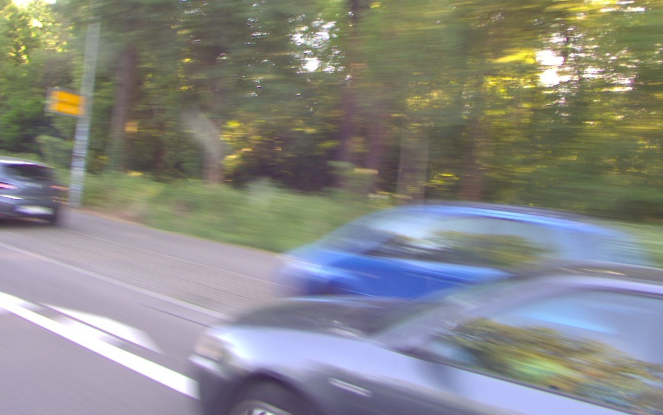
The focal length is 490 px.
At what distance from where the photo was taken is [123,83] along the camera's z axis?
1799 centimetres

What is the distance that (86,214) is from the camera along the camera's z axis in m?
14.2

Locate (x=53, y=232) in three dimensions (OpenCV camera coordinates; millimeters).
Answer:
(-6002, 521, 10381)

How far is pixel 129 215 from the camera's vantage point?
13625mm

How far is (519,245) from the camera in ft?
15.4

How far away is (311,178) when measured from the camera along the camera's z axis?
25.0 meters

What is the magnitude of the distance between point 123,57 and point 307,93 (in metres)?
7.61

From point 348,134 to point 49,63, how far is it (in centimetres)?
2453

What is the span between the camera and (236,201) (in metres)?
13.0

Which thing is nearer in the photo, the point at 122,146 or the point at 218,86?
the point at 218,86

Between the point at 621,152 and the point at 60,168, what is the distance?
1896 centimetres

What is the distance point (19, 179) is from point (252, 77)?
6.22 metres

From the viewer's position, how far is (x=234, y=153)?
2692 cm

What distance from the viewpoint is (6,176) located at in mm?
9835

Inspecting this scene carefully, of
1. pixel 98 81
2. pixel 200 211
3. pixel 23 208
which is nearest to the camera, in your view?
pixel 23 208

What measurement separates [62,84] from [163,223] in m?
27.7

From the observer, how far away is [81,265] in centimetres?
775

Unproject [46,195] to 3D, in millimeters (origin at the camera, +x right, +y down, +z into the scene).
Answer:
(-6164, -253, 10362)

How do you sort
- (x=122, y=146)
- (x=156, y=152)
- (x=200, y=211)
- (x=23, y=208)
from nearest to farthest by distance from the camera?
(x=23, y=208)
(x=200, y=211)
(x=122, y=146)
(x=156, y=152)

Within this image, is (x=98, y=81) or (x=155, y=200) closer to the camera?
(x=155, y=200)

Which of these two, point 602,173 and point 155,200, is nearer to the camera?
point 602,173

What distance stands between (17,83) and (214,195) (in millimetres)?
20930

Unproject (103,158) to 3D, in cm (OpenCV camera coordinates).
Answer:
(-1019, -211, 2145)
